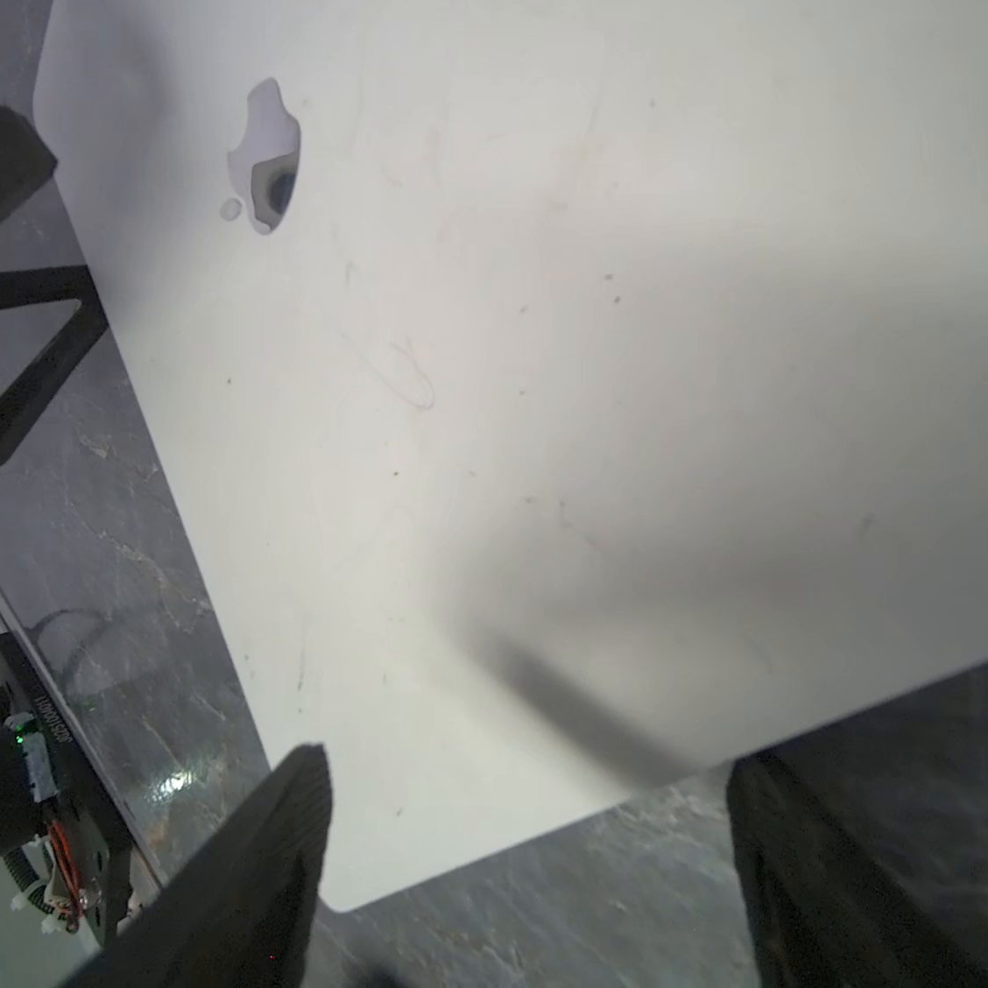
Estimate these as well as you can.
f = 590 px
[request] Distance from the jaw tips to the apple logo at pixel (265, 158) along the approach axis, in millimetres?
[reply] 94
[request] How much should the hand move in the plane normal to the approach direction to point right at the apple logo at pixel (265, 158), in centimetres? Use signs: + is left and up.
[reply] (6.4, 8.3)
